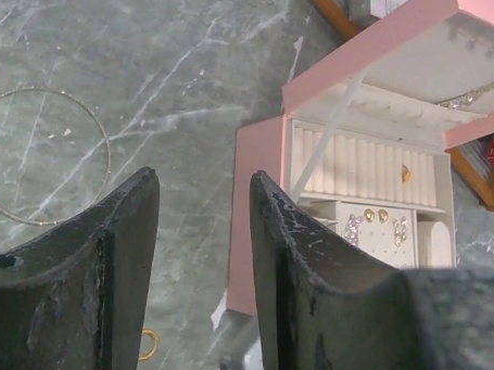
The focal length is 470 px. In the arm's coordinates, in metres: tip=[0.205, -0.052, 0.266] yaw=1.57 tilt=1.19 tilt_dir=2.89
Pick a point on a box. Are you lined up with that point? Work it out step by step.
Box: at (461, 67)
Spot straight below the gripper: (35, 209)
Gap right in the image ≈ 0.287 m
Gap up in the image ≈ 0.119 m
Image right, in the arm's axes = (cos(yaw), sin(yaw)) = (cos(1.57), sin(1.57)) = (0.001, 1.000)
Image up, in the arm's axes = (-sin(yaw), cos(yaw)) = (-1.000, 0.001)
Move = gap right × image right + gap up × image up = 0.287 × (0.001, 1.000) + 0.119 × (-1.000, 0.001) = (-0.119, 0.287) m
New position = tip + move = (0.205, -0.052) + (-0.119, 0.287) = (0.086, 0.235) m
Length of the move = √((-0.119)² + 0.287²) = 0.311 m
Lined up (within 0.02 m)? 0.311 ≥ 0.02, so no
